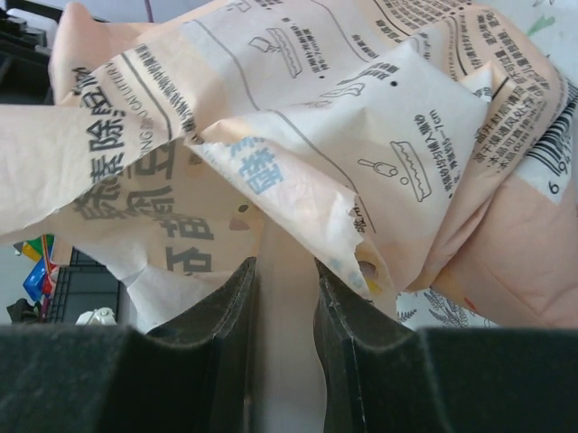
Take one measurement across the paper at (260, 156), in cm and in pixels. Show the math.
Actual size ≈ 19.0 cm
Endpoints: (6, 154), (520, 159)
Size in the image = sqrt((520 - 6)^2 + (159 - 154)^2) = 514 px
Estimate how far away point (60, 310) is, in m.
2.210
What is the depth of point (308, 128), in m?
0.118
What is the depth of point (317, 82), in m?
0.139
